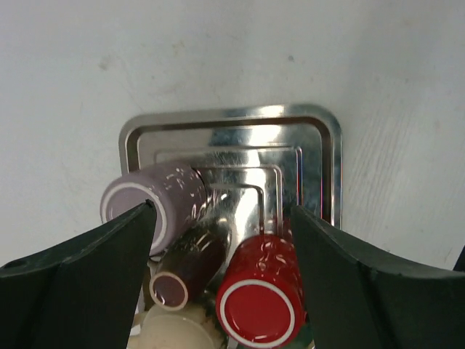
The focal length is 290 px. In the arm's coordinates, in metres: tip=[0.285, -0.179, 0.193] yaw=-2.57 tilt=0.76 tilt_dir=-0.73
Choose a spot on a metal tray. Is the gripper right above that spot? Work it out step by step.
Metal tray: pixel (270, 158)
Where the gripper would land: (268, 169)
Offset right in the picture ≈ 0.002 m
Offset up in the picture ≈ 0.013 m
Picture right, in the arm's axes = (cos(yaw), sin(yaw)) = (cos(-2.57), sin(-2.57)) = (-0.841, -0.541)
Picture up, in the arm's axes = (-sin(yaw), cos(yaw)) = (0.541, -0.841)
Move = offset right * picture right + offset up * picture up = 0.002 * (-0.841, -0.541) + 0.013 * (0.541, -0.841) = (0.005, -0.012) m
New position = tip + move = (0.285, -0.179) + (0.005, -0.012) = (0.290, -0.191) m
Distance to move = sqrt(0.005^2 + (-0.012)^2) = 0.013 m
Lined up (within 0.02 m)? 0.013 < 0.02, so yes
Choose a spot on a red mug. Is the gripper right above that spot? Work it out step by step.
Red mug: pixel (260, 312)
Where the gripper would land: (268, 169)
Offset right in the picture ≈ 0.007 m (measured in the arm's xy plane; from this camera angle, the point appears left of the landing spot)
Offset up in the picture ≈ -0.120 m
Picture right, in the arm's axes = (cos(yaw), sin(yaw)) = (cos(-2.57), sin(-2.57)) = (-0.841, -0.541)
Picture up, in the arm's axes = (-sin(yaw), cos(yaw)) = (0.541, -0.841)
Move = offset right * picture right + offset up * picture up = 0.007 * (-0.841, -0.541) + (-0.120) * (0.541, -0.841) = (-0.071, 0.097) m
New position = tip + move = (0.285, -0.179) + (-0.071, 0.097) = (0.214, -0.082) m
Distance to move = sqrt((-0.071)^2 + 0.097^2) = 0.120 m
Lined up (within 0.02 m)? 0.120 >= 0.02, so no
